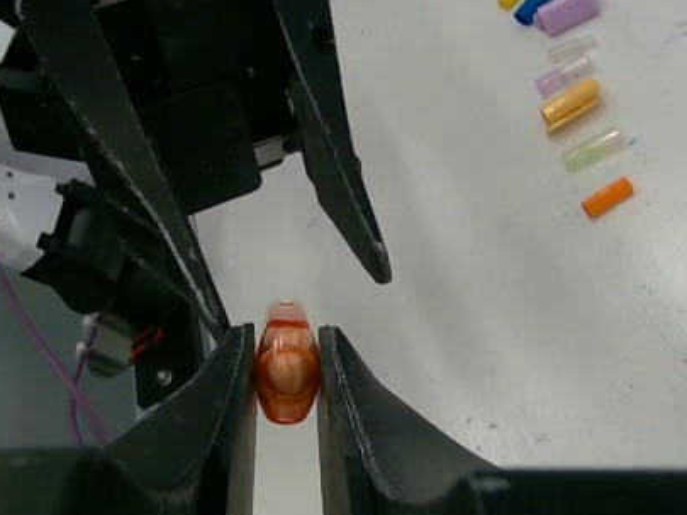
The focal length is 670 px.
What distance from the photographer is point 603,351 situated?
0.398m

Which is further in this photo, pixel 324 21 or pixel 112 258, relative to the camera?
pixel 112 258

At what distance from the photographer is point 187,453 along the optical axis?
0.075m

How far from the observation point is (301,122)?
223mm

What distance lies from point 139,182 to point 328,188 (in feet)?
0.197

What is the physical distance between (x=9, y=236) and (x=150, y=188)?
1.059ft

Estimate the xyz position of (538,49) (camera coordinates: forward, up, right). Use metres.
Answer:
(0.519, 0.161, 0.150)

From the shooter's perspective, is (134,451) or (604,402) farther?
(604,402)

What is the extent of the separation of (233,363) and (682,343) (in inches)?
13.20

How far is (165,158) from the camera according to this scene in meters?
0.238

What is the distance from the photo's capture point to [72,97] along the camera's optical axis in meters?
0.193

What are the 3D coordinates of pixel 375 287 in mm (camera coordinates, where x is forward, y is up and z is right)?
(502, -22, 23)

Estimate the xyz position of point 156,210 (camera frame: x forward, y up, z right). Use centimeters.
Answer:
(19.7, 1.4, -5.6)

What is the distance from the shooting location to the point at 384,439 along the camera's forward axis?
0.083 m

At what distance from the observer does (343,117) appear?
21.1 cm

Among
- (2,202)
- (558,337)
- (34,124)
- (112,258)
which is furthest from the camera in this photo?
(112,258)

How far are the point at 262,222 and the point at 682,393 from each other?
358 millimetres

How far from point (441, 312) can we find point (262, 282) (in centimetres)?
17.1

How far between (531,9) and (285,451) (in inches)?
15.26

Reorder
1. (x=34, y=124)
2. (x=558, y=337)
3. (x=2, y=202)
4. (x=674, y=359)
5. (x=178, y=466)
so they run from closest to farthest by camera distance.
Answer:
(x=178, y=466), (x=34, y=124), (x=674, y=359), (x=558, y=337), (x=2, y=202)

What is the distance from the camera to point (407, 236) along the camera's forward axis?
507 millimetres

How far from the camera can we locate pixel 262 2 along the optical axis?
216mm

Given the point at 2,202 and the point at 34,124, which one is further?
the point at 2,202
